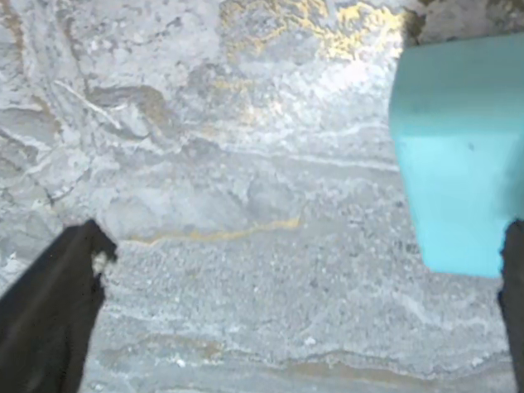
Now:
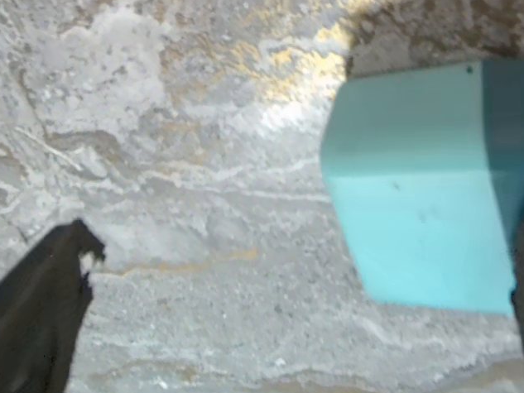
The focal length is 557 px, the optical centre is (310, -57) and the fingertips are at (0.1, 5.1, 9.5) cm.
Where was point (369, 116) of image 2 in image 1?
[436, 79]
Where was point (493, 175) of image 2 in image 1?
out of view
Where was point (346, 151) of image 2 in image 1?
[414, 112]
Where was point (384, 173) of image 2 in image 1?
[457, 134]
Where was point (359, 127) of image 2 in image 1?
[426, 90]
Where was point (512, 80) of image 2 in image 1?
out of view
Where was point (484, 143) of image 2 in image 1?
out of view
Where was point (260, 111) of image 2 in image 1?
[320, 70]
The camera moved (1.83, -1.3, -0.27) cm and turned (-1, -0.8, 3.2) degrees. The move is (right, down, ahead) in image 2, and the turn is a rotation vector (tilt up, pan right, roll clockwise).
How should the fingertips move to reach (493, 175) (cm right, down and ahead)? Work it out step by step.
In image 1: out of view, so can't triangulate
Estimated depth ~ 9.8 cm
Right of the camera ~ 3.2 cm
Down from the camera ~ 3.8 cm
From the fingertips = (right, down, depth) - fingertips = (3.2, 3.8, 9.8) - (0.1, 5.1, 9.5) = (3.1, -1.3, 0.3) cm
Between the fingers? maybe
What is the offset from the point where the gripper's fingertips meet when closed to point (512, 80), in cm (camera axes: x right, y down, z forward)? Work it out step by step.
In image 1: out of view, so can't triangulate
Estimated depth ~ 10.8 cm
Right of the camera ~ 3.9 cm
Down from the camera ~ 2.5 cm
From the fingertips = (right, down, depth) - fingertips = (3.9, 2.5, 10.8) - (0.1, 5.1, 9.5) = (3.8, -2.6, 1.3) cm
Between the fingers? no
